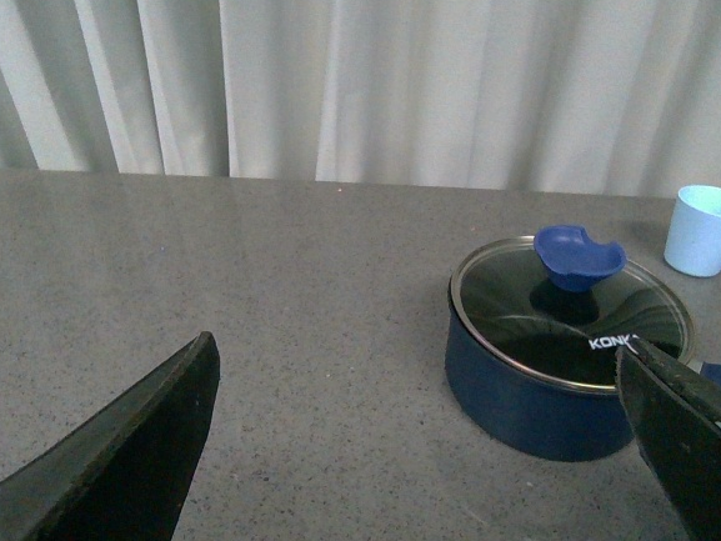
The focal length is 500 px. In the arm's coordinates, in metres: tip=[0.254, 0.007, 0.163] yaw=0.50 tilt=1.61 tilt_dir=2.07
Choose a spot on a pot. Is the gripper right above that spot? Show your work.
Pot: pixel (531, 397)
Spot straight below the gripper: below the image
Offset right in the image ≈ 0.102 m
Offset up in the image ≈ 0.157 m
Image right, in the arm's axes = (cos(yaw), sin(yaw)) = (cos(0.50), sin(0.50)) = (0.878, 0.479)
Image up, in the arm's axes = (-sin(yaw), cos(yaw)) = (-0.479, 0.878)
Move = offset right · image right + offset up · image up = 0.102 · (0.878, 0.479) + 0.157 · (-0.479, 0.878) = (0.014, 0.187) m
Target = tip + move = (0.254, 0.007) + (0.014, 0.187) = (0.268, 0.194) m
Length of the move = √(0.014² + 0.187²) = 0.188 m
Lined up (within 0.02 m)? 0.188 ≥ 0.02, so no
